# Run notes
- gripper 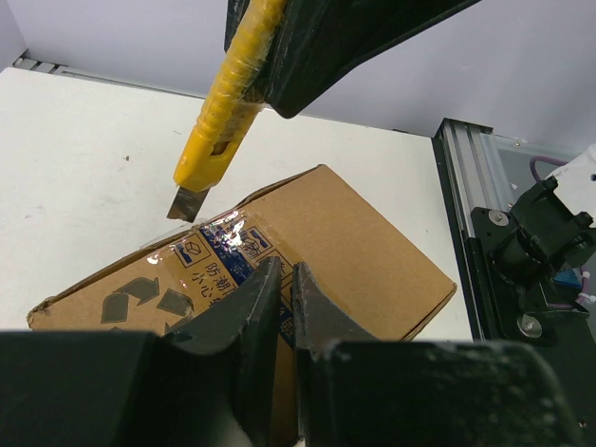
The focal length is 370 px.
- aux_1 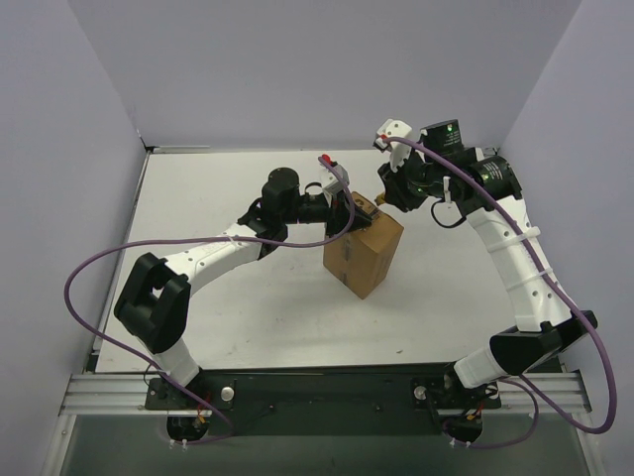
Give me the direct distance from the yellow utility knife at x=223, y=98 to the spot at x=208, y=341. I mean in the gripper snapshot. About 0.082 m apart.
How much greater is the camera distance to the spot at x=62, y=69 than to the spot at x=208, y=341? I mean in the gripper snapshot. 0.564 m farther.
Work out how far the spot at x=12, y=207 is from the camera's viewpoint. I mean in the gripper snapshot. Looks like 0.432 m.
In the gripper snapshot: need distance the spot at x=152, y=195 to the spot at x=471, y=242 Roughly 0.427 m in a straight line.
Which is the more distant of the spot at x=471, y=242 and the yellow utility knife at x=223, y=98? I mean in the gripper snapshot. It would be the spot at x=471, y=242.
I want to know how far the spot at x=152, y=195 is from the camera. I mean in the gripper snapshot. Somewhere near 0.473 m.
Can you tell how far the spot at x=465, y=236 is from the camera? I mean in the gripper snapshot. 0.518 m, roughly.
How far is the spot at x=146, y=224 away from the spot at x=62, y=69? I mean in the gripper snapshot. It comes to 0.395 m.
